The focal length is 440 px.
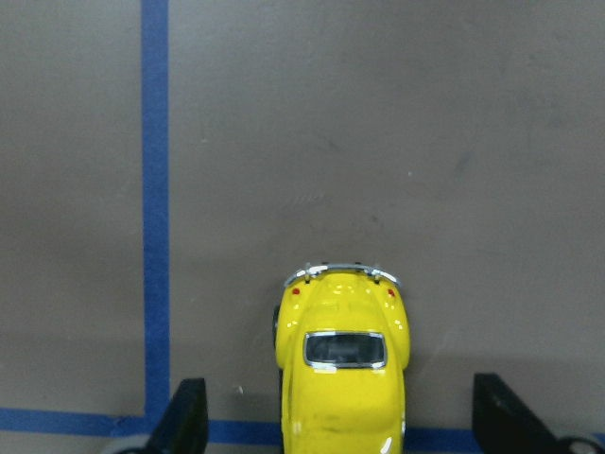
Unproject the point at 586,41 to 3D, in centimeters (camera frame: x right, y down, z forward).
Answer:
(10.1, -6.7, 15.7)

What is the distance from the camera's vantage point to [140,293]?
17.2 centimetres

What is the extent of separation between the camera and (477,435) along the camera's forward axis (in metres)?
0.14

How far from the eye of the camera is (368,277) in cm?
15.5

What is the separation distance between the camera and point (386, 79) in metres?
0.16

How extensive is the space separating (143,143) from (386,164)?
0.09m

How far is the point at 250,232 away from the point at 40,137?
0.09 metres

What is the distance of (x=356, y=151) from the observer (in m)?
0.16

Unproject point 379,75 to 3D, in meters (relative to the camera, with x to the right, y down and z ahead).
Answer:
(0.027, -0.055, 0.160)

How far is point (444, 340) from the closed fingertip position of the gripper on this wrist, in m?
0.05

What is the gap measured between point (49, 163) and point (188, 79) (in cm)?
6.3

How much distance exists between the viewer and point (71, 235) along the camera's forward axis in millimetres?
171

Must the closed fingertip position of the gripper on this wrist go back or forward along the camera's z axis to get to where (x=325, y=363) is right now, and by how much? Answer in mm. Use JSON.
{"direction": "back", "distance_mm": 25}

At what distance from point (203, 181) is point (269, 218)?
1.13 inches

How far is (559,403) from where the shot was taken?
0.17 metres

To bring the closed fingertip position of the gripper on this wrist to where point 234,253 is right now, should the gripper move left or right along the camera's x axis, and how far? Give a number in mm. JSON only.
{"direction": "left", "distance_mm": 39}

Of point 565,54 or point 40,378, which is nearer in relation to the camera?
point 565,54

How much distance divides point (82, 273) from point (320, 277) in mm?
94

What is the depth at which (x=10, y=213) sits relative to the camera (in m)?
0.17

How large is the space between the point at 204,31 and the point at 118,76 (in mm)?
36

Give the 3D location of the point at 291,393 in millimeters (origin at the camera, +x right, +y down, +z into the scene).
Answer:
(-4, 52, 137)

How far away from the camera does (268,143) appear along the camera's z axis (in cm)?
16.4

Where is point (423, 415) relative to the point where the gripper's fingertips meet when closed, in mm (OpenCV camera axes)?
(35, 17, 14)
